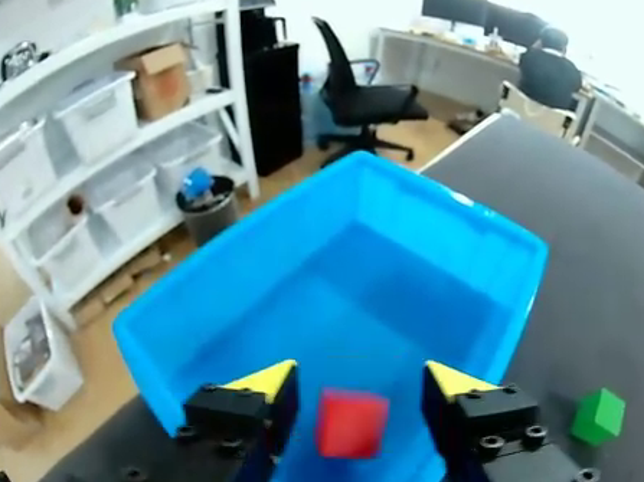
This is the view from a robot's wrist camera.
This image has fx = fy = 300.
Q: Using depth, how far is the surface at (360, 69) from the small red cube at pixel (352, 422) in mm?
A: ~2002 mm.
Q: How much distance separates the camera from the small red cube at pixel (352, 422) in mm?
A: ~120 mm.
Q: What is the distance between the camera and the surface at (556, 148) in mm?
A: ~439 mm.
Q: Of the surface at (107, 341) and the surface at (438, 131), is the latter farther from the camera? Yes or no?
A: Yes.
